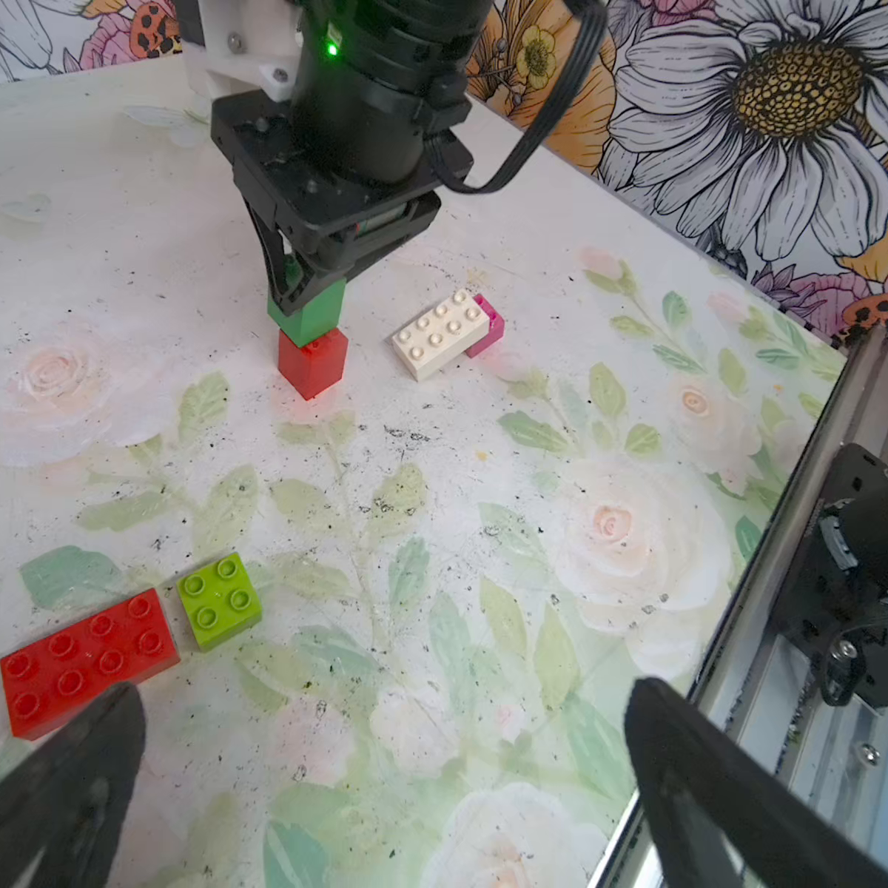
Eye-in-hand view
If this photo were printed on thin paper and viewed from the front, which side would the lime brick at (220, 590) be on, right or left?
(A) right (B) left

B

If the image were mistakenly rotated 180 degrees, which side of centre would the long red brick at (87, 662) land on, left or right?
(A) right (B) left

A

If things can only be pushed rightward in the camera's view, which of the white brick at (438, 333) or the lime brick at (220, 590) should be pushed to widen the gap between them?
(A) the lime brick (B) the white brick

B

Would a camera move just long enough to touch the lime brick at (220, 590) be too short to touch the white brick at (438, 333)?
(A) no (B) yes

B

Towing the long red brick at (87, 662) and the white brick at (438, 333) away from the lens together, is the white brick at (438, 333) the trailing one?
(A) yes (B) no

B

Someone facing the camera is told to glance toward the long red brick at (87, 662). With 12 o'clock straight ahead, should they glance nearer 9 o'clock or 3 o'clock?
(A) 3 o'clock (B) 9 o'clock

A

